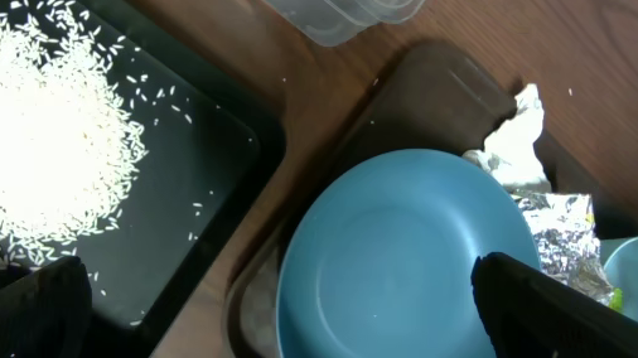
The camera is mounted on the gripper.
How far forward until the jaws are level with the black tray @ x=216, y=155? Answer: 18.2 centimeters
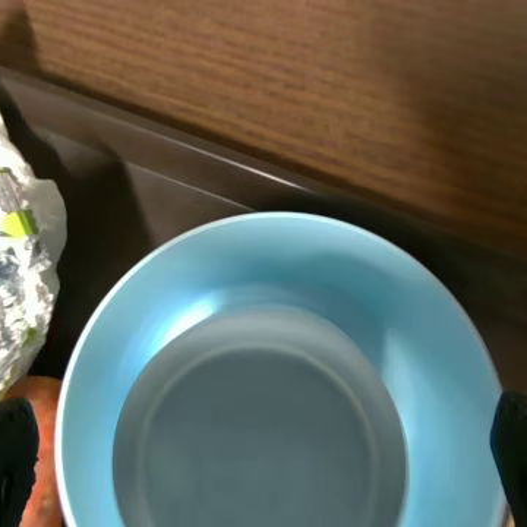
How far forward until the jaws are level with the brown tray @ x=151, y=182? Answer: 11.4 centimeters
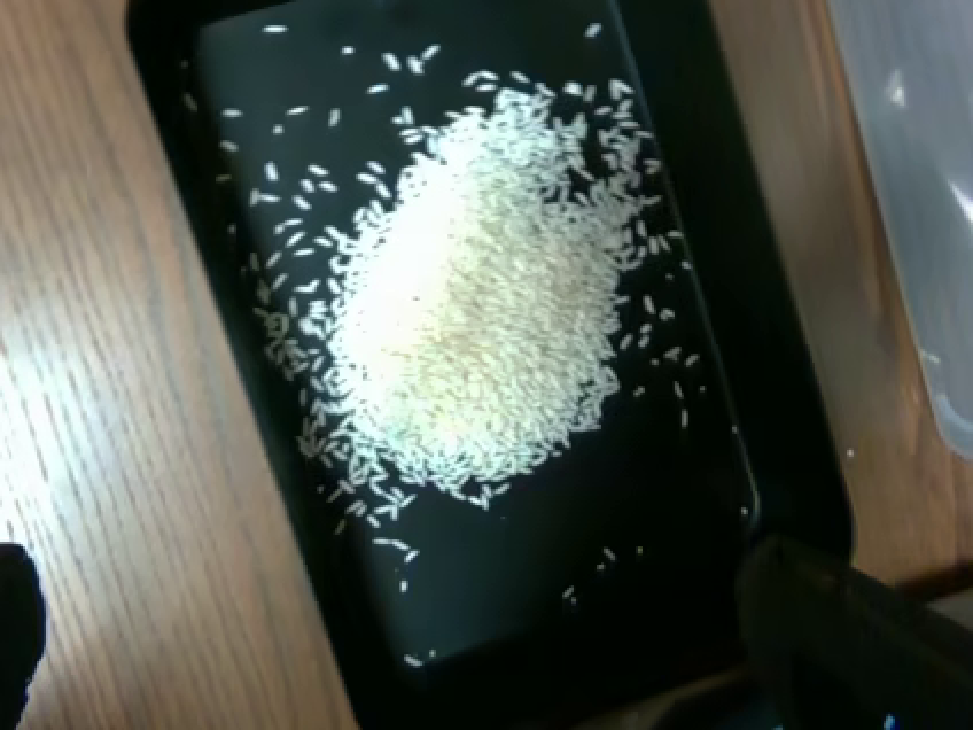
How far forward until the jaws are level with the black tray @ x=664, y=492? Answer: 16.1 centimeters
